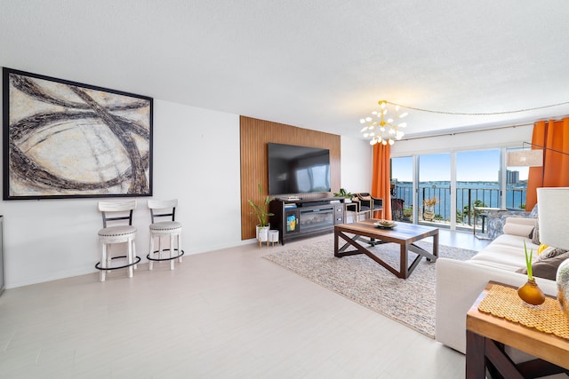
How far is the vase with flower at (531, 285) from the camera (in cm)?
112.4
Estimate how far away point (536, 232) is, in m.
2.593
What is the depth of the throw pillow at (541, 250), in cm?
202.5
